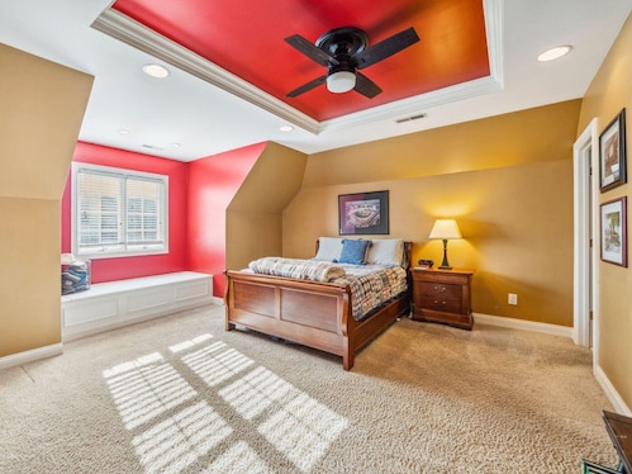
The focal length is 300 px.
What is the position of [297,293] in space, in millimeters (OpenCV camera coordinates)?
(-210, 560, 2926)

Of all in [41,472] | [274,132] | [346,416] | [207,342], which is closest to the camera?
[41,472]

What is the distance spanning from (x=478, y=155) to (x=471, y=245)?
113cm

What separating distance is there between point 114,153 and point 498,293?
18.1 feet

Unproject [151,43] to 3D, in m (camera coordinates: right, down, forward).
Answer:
(-1.15, -1.33, 1.97)

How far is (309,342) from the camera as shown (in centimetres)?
283

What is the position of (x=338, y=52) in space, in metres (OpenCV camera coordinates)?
(0.14, -1.29, 2.15)

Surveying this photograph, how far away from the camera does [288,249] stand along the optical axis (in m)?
5.64

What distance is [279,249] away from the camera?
5.68 meters

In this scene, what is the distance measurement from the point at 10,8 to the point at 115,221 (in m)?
3.07

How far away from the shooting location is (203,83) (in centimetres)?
242

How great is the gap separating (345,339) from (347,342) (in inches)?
1.5

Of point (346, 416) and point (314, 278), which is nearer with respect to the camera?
point (346, 416)

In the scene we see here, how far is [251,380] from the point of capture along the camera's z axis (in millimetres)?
2360

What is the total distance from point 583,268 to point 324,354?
2717 millimetres

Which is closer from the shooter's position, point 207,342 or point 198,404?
point 198,404

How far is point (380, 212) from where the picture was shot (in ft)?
15.5

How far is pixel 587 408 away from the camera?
2.19m

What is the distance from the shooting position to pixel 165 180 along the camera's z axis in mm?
4724

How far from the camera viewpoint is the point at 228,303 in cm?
349

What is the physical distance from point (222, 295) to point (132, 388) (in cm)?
248

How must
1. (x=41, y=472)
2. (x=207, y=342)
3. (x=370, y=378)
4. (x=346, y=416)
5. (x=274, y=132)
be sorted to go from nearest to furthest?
(x=41, y=472)
(x=346, y=416)
(x=370, y=378)
(x=207, y=342)
(x=274, y=132)

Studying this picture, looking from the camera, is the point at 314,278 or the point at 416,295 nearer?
the point at 314,278
